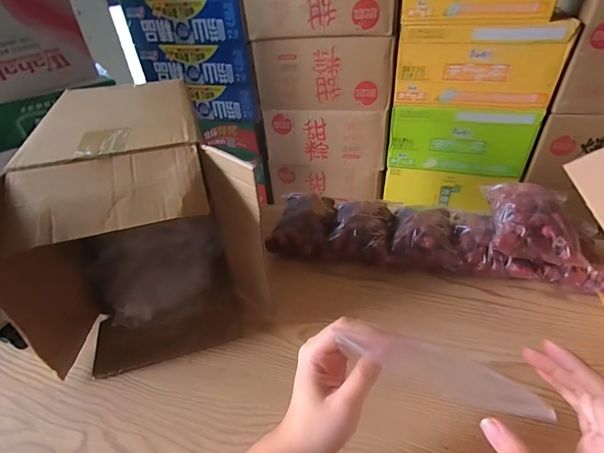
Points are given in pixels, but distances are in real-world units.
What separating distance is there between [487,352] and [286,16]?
3.067 feet

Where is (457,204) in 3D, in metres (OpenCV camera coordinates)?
(0.515, -0.073, 1.141)

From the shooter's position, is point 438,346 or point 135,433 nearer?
point 135,433

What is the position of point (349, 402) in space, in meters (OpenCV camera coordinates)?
(0.036, 0.132, 0.258)

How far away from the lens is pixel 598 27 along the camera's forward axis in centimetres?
79.6

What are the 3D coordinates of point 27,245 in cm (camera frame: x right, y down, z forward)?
(-26.2, 1.8, 32.8)

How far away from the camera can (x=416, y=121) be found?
1.030m

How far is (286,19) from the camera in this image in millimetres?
948

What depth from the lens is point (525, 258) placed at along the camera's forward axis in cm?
49.4

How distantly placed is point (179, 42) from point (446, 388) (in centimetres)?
120.3

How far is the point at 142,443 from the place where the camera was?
38.7cm

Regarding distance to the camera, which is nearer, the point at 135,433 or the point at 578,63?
the point at 135,433

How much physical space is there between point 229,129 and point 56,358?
968mm

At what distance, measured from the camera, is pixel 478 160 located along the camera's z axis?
3.438 feet

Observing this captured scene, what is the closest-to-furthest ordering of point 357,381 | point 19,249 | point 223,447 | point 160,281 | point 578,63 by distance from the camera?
point 357,381 → point 19,249 → point 223,447 → point 160,281 → point 578,63

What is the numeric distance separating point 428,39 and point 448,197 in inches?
19.13

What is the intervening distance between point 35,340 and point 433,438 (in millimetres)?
453

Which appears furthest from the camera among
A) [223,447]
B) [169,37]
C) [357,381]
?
[169,37]

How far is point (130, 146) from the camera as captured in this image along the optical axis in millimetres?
405

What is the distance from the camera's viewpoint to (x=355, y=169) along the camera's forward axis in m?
1.177

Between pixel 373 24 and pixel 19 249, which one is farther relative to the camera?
pixel 373 24

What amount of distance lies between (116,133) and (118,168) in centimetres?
6.9

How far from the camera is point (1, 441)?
15.60 inches
